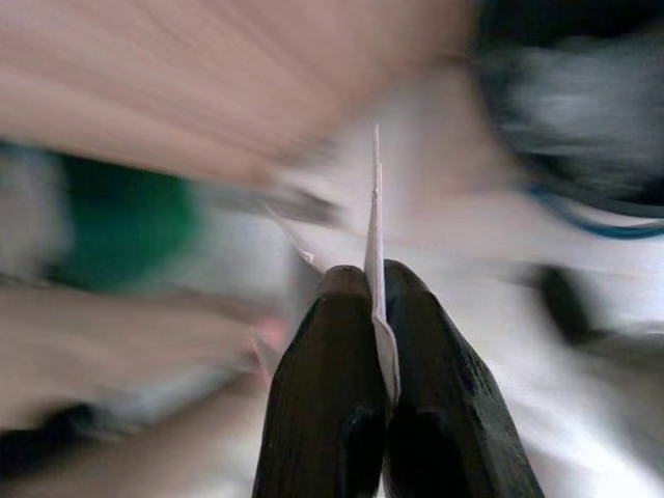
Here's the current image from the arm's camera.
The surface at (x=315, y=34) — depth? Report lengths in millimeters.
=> About 406 mm.
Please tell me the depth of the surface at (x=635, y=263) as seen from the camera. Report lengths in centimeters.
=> About 55.0 cm.
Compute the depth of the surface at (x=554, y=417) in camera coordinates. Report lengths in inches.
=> About 22.5 in.
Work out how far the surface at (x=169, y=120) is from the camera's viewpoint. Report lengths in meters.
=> About 0.442 m.
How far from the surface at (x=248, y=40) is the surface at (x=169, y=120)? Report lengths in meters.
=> About 0.125 m.
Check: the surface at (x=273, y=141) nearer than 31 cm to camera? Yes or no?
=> No.
